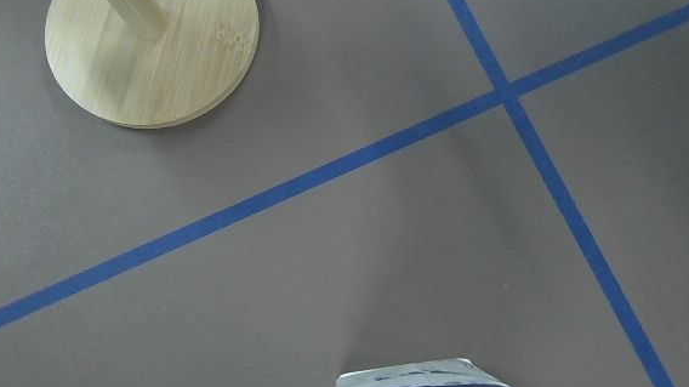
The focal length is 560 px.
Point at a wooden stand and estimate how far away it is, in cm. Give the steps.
Position in the image: (153, 28)
Edge pixels: (48, 20), (255, 4)
Apparent size = √((255 - 48)² + (20 - 4)²) = 208 px
Real size ≈ 12.5 cm
Distance = focal length · real size / apparent size = 560 · 12.5 / 208 = 33.7 cm
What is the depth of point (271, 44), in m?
0.35
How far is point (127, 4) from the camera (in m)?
0.30
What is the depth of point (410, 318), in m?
0.32
